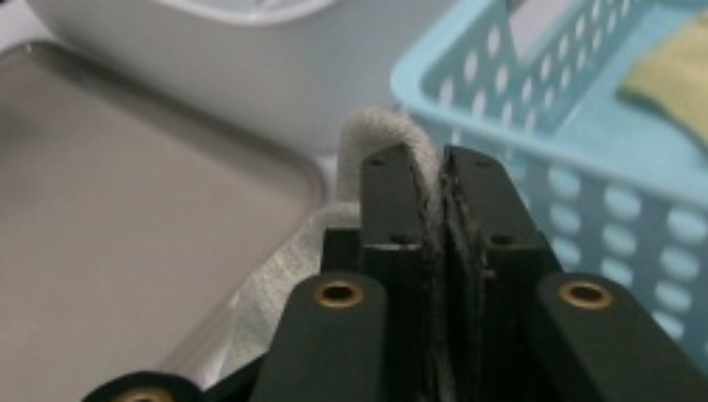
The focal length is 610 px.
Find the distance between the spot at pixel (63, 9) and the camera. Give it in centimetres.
35.5 centimetres

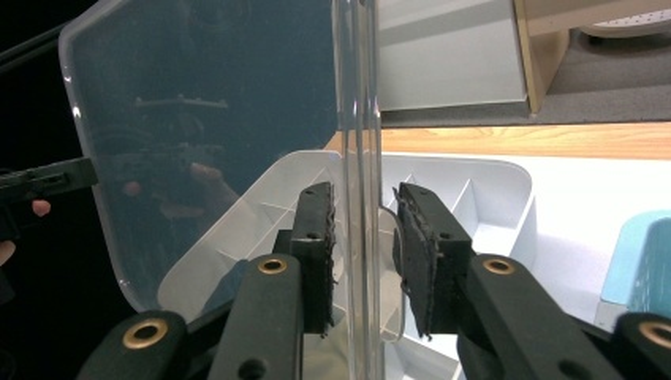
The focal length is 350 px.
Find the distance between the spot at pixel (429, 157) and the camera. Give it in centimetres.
32.2 centimetres

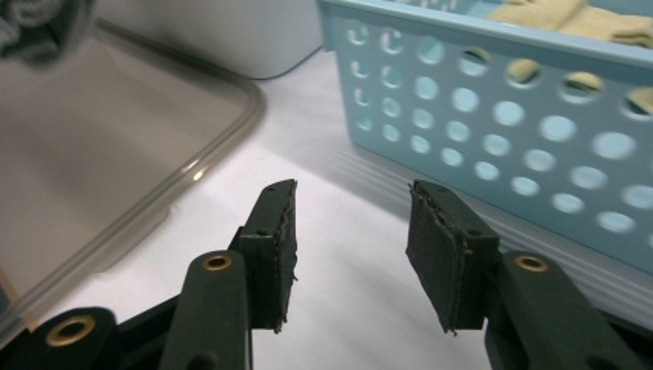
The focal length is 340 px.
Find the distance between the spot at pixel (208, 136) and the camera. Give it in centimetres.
20.2 centimetres

